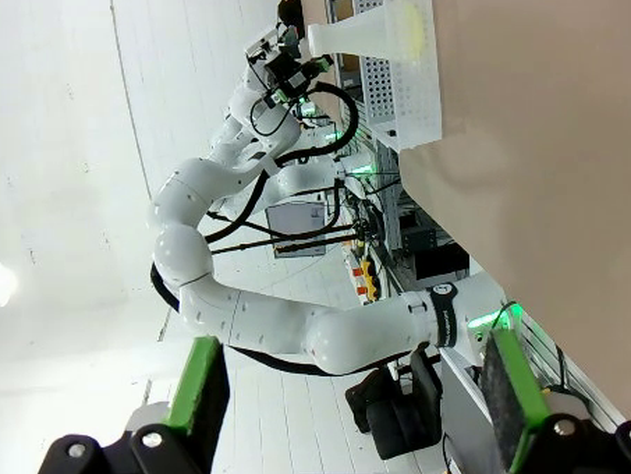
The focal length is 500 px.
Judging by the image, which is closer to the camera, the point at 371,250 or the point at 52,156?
the point at 371,250

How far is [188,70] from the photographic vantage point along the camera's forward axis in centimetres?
403.7

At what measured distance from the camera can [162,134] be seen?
4195 millimetres

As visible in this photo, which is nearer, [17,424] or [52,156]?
[17,424]

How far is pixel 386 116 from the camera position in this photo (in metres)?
0.91

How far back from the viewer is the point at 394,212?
1967mm

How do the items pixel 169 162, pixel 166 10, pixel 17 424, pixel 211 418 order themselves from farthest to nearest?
pixel 169 162
pixel 166 10
pixel 17 424
pixel 211 418

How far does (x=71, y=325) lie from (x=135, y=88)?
2.26m

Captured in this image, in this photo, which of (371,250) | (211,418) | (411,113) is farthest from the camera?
(371,250)

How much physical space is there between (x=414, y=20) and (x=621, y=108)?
1.331ft

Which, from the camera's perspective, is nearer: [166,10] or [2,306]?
[166,10]

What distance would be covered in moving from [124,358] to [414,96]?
386.4 centimetres

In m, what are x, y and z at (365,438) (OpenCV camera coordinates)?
(0.317, 1.317, 3.115)

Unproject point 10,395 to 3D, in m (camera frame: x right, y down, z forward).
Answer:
(-2.496, 1.307, 3.471)

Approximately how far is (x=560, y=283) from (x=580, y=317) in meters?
0.04

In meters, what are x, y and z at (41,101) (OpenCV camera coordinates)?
(-2.419, -1.160, 3.871)

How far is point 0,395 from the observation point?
346.5cm

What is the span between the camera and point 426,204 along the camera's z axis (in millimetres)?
894

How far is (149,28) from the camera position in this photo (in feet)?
12.61

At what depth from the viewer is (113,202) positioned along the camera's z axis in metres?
4.33

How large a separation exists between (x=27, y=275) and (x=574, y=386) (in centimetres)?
492.1

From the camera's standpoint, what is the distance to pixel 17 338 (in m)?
4.17

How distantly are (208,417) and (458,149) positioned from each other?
639 millimetres
